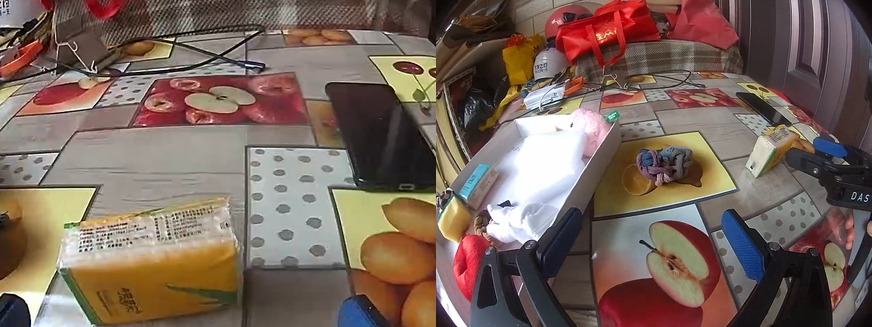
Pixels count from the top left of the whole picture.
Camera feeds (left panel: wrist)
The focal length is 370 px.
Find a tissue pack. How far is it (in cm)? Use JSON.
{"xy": [153, 269], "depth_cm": 13.9}
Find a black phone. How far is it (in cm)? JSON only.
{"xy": [386, 138], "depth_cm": 26.2}
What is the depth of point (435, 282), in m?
0.163
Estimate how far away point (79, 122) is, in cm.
35.6
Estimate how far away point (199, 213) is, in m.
0.149
